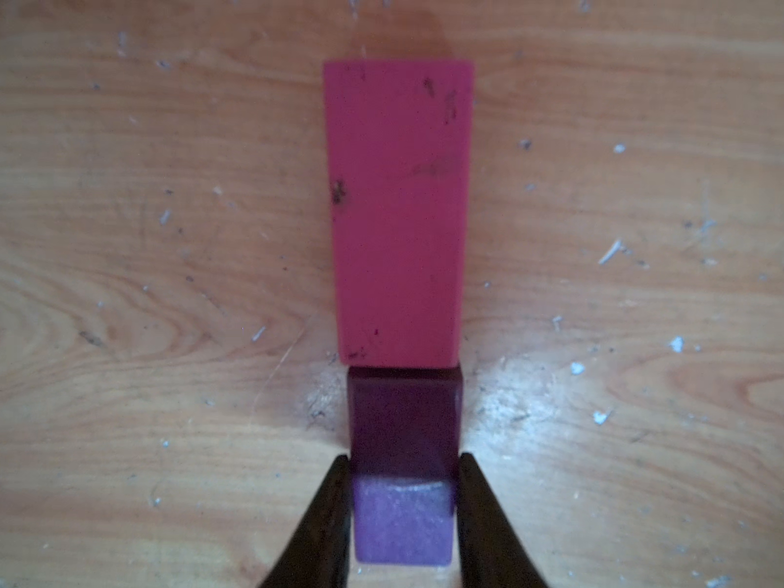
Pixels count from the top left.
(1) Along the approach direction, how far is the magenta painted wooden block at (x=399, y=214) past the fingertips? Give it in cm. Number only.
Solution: 0.6
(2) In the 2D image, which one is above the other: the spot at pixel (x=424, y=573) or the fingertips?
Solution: the fingertips
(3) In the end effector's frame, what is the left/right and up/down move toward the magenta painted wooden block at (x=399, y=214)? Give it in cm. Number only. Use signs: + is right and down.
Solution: (-0.1, -6.9)
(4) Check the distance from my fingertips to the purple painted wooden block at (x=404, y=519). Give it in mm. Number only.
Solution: 11
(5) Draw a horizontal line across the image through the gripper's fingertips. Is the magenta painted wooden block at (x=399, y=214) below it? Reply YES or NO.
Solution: NO
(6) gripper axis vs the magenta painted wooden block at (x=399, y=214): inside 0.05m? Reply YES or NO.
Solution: NO
